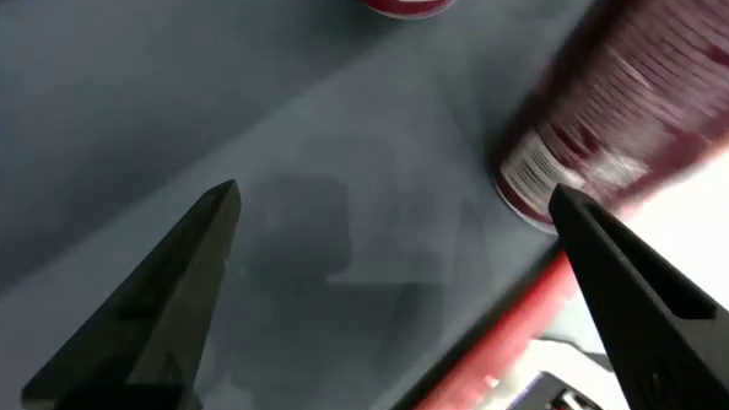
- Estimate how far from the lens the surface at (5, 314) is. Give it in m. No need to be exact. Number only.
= 0.16
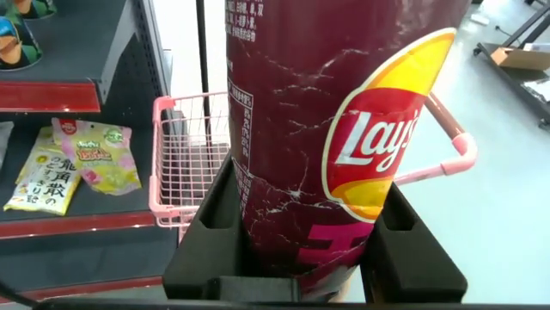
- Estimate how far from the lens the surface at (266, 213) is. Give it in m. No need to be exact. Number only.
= 0.07
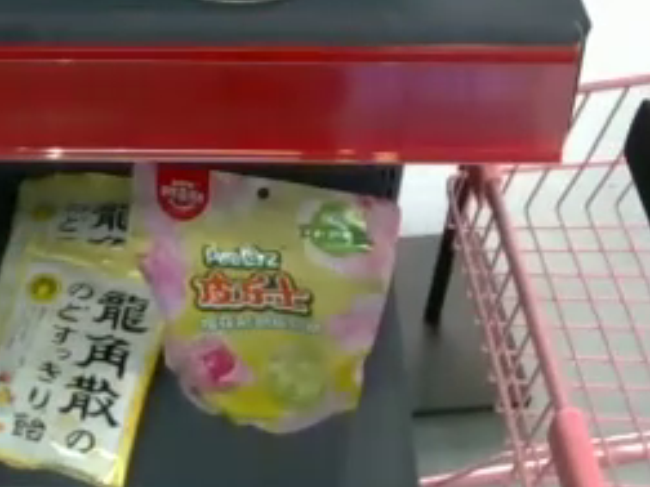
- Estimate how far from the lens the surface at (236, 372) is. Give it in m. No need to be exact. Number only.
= 0.59
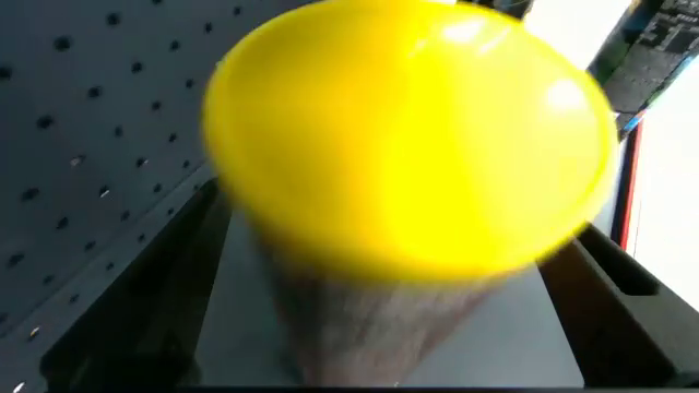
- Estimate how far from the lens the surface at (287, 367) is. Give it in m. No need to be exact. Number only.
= 0.23
